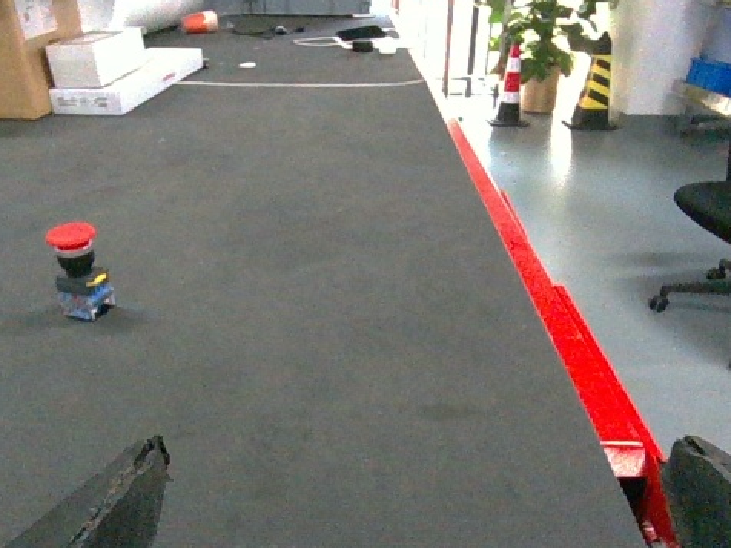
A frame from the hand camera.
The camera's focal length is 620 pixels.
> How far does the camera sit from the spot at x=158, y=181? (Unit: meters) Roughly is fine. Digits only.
0.88
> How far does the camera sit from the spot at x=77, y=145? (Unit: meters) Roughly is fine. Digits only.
1.03
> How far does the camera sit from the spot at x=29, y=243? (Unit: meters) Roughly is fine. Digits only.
0.68
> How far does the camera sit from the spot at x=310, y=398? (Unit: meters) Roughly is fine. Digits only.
0.45
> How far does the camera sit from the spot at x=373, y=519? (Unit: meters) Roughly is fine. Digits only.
0.35
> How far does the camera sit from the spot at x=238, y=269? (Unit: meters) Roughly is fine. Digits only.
0.64
